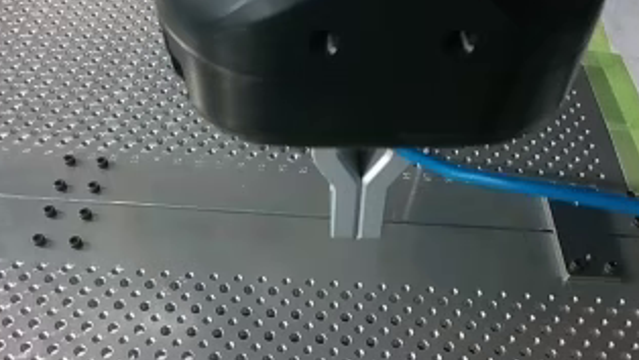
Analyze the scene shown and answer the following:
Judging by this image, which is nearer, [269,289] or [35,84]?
[269,289]

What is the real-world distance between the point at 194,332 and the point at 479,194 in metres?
0.290

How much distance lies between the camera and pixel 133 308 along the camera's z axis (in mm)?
483

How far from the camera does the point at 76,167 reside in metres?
0.571

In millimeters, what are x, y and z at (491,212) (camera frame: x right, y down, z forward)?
(158, 30, 572)

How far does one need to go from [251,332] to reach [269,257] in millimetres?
71

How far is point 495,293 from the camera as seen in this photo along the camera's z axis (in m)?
0.516

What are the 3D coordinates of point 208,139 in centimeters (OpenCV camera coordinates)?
(-10.9, -4.0, 60.6)

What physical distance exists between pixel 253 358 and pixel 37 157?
0.941 feet

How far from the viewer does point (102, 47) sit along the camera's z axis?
0.683 meters

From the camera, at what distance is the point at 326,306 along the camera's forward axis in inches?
19.54

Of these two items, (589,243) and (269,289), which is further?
(589,243)

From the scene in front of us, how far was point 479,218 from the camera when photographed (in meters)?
0.566

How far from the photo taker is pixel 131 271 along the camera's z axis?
504 millimetres

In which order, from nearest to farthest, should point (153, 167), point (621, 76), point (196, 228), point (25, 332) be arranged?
point (25, 332)
point (196, 228)
point (153, 167)
point (621, 76)

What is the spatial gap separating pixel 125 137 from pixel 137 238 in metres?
0.123

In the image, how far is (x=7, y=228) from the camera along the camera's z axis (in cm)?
52.3

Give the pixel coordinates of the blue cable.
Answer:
(524, 186)
